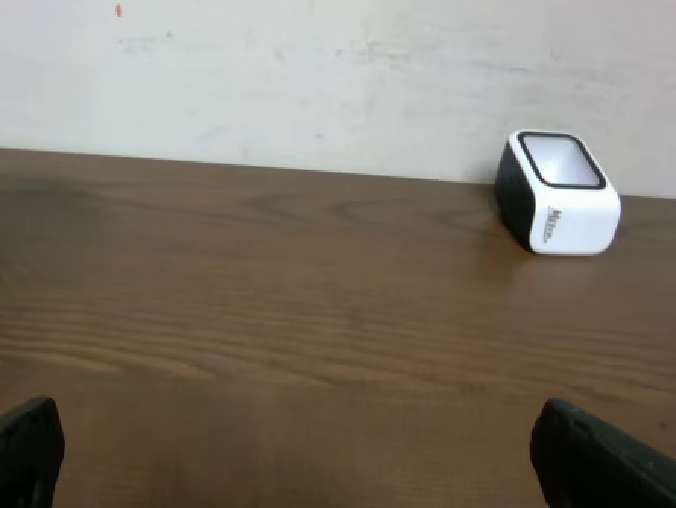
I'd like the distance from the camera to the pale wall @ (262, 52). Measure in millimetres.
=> Estimated at 546mm.
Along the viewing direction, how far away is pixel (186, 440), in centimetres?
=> 27.6cm or so.
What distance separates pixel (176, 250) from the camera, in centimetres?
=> Somewhere near 43.7cm.
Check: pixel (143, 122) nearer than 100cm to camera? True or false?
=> true
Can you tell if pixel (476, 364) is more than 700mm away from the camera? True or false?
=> false
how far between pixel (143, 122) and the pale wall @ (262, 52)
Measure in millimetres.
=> It comes to 168mm.
